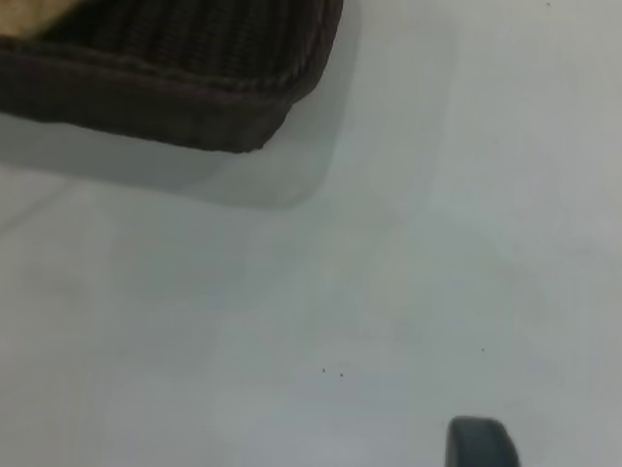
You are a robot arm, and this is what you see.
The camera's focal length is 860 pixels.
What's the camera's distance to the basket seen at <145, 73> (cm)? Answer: The camera is 43.7 cm from the basket seen at <145, 73>.
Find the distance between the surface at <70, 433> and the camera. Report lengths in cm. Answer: The camera is 43.6 cm from the surface at <70, 433>.
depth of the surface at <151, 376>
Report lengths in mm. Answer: Maybe 453 mm.
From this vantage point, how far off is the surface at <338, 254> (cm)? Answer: Approximately 49.4 cm.
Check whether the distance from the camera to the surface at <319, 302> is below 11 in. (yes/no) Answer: No.
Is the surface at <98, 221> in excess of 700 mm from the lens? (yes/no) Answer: No.
